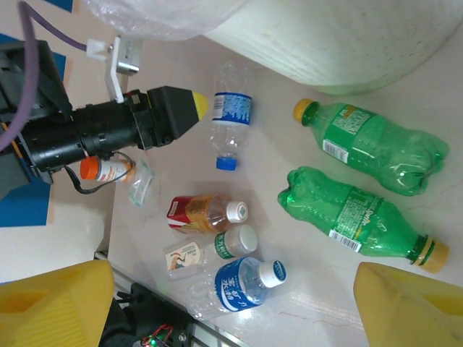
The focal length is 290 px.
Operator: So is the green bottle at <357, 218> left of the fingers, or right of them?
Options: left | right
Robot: right
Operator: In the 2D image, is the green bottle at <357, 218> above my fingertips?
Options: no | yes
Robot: yes
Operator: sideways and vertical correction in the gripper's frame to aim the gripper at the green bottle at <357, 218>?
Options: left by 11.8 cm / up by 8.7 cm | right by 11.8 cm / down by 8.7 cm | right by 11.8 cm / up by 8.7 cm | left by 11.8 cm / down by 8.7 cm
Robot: right by 11.8 cm / down by 8.7 cm
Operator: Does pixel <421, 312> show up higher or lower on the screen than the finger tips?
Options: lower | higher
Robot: lower
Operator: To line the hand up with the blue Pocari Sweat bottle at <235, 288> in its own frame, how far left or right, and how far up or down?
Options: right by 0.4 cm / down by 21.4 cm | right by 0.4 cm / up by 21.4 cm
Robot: right by 0.4 cm / down by 21.4 cm
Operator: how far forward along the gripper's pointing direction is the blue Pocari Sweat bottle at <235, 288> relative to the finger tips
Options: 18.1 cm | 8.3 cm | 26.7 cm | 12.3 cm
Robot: 18.1 cm
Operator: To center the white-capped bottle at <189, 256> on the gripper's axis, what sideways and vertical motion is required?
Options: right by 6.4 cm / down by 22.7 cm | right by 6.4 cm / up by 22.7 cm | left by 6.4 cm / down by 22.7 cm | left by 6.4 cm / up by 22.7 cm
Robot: left by 6.4 cm / down by 22.7 cm
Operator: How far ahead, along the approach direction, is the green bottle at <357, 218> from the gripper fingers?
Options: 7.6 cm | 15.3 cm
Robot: 15.3 cm
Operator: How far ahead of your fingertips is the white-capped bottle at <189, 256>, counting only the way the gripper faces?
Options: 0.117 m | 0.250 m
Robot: 0.250 m
